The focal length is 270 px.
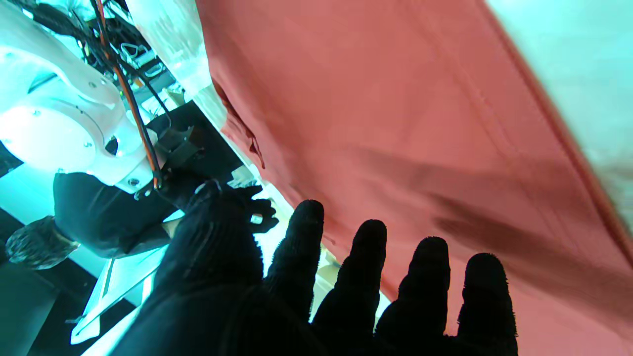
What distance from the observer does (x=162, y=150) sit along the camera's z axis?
1.149ft

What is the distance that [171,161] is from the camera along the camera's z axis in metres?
0.354
